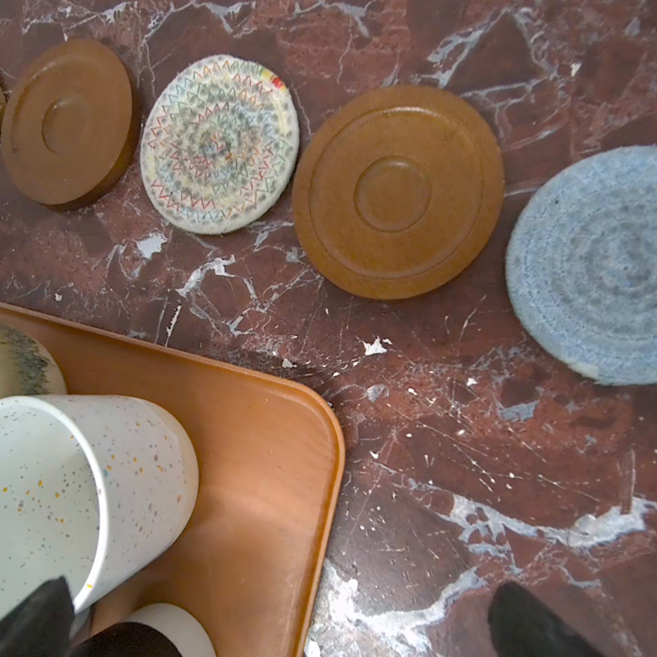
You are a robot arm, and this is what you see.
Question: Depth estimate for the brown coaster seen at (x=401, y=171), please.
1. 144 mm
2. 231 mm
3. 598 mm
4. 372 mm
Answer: 2. 231 mm

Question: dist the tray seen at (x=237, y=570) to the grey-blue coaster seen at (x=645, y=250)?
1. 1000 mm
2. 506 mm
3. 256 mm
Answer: 3. 256 mm

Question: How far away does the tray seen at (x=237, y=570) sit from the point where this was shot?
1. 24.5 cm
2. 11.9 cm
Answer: 1. 24.5 cm

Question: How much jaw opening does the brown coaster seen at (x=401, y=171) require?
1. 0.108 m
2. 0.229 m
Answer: 1. 0.108 m

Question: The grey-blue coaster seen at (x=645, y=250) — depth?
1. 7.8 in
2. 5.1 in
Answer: 1. 7.8 in

